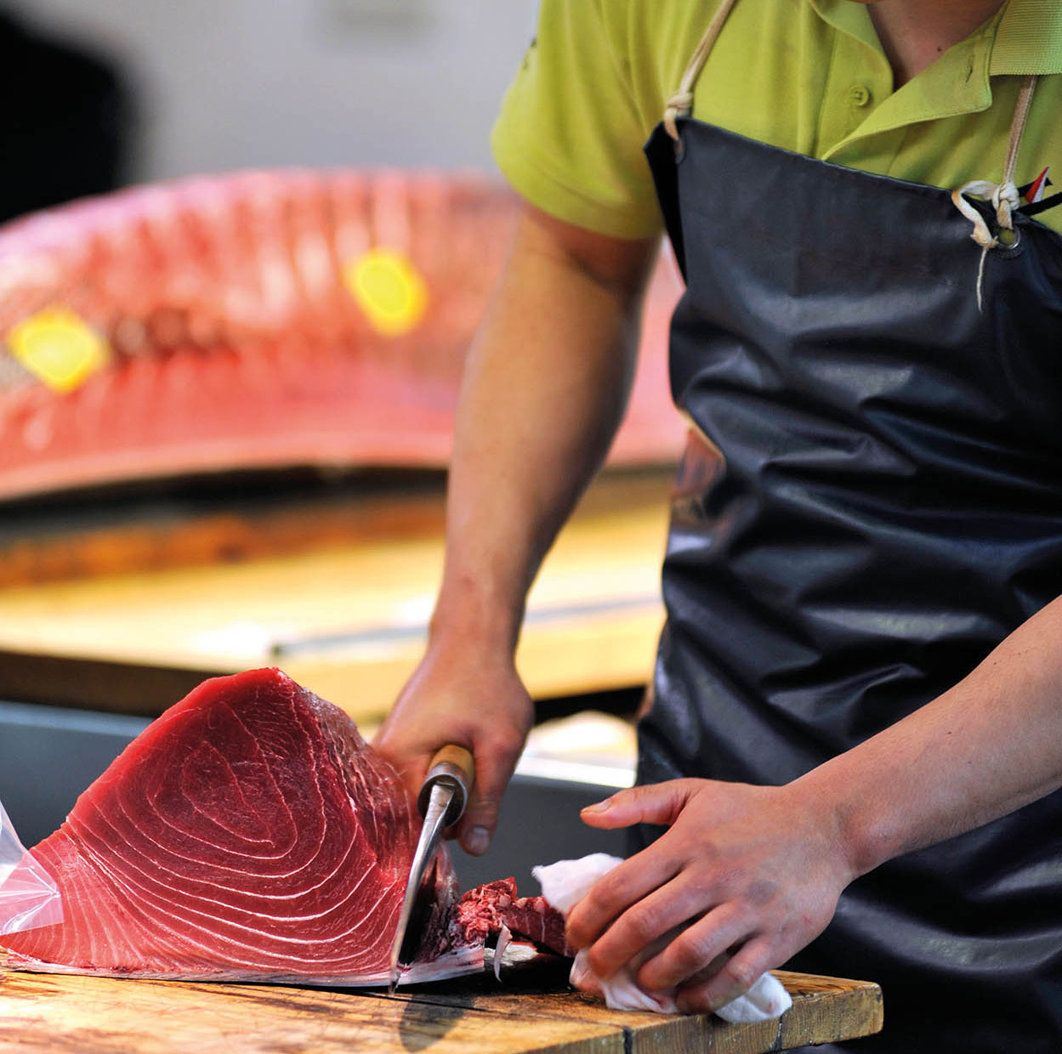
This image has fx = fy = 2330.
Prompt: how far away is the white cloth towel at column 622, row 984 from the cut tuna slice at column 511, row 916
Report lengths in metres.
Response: That's roughly 0.15 m.

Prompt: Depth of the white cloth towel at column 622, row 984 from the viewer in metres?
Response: About 1.40 m.

